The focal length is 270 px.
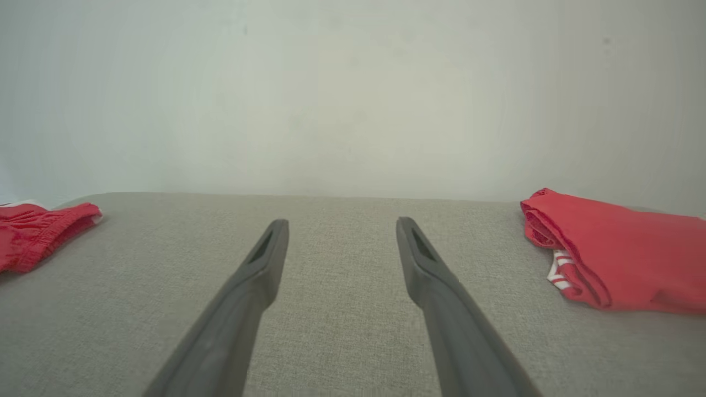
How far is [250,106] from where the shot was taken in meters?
0.526

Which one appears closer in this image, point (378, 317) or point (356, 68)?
point (378, 317)

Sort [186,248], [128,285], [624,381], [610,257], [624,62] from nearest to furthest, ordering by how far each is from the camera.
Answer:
[624,381] < [610,257] < [128,285] < [186,248] < [624,62]

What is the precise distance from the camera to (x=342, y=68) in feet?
1.518

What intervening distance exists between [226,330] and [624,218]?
0.380m

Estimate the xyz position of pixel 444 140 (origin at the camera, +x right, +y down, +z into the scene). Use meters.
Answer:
(0.165, -0.142, 0.493)

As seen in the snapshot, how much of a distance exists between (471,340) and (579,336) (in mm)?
201

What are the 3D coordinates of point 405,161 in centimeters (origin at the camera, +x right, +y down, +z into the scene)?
(10.0, -11.0, 52.5)

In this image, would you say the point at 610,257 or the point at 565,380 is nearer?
the point at 565,380

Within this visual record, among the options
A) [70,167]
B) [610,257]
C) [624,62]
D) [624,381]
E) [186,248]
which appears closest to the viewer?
[624,381]

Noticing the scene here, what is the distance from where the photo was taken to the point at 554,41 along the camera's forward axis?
39.1 cm

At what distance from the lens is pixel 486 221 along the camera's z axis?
1.087ft

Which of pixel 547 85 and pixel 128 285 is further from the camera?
pixel 547 85

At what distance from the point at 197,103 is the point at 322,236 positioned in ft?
1.450

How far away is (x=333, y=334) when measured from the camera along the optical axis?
207 millimetres

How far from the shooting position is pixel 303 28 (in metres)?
0.444

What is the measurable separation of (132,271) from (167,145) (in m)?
0.435

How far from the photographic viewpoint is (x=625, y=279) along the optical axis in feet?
0.661

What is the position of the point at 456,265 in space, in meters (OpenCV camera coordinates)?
(0.100, 0.047, 0.263)

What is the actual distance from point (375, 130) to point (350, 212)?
215 mm

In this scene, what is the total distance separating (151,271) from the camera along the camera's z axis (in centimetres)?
28.2

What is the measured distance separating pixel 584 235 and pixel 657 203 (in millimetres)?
415

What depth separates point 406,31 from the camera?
42.0cm
